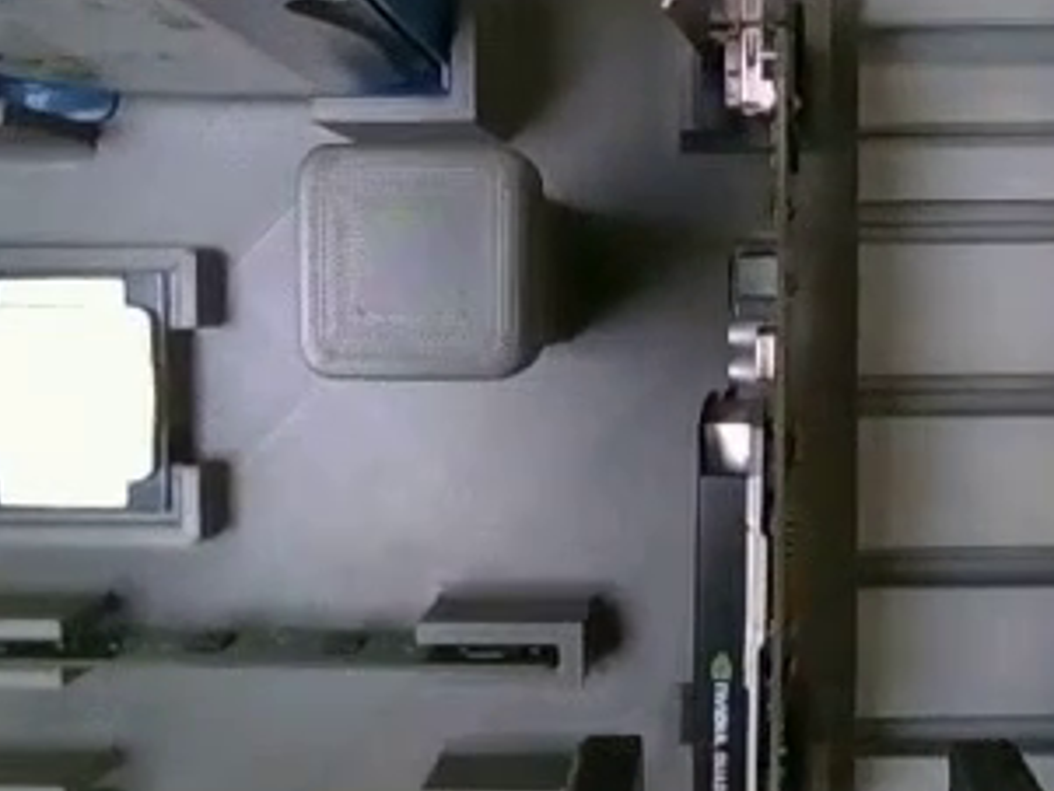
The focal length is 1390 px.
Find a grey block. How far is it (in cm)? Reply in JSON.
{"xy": [425, 250], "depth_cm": 16.8}
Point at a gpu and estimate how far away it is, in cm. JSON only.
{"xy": [754, 449], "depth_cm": 23.5}
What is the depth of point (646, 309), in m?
0.306
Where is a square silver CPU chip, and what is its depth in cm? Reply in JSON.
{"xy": [57, 393], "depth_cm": 29.4}
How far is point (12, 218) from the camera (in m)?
0.306
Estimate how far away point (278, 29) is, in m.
0.236
